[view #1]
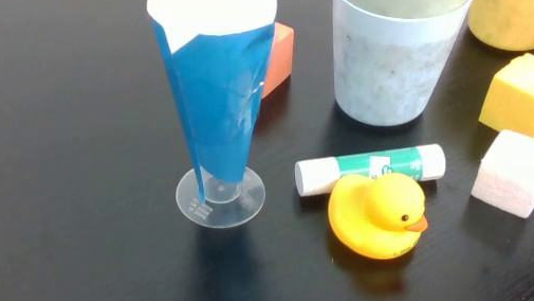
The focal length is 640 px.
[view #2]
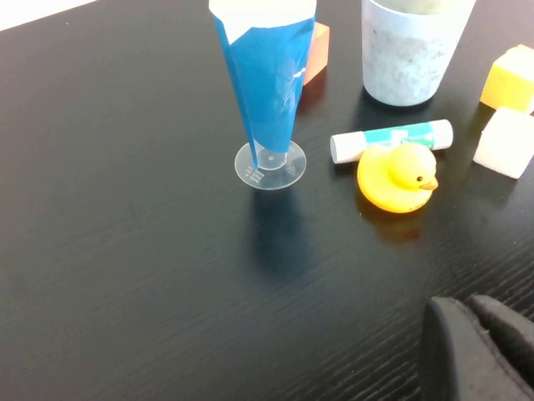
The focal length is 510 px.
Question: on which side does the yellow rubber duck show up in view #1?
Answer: right

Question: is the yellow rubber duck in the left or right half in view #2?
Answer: right

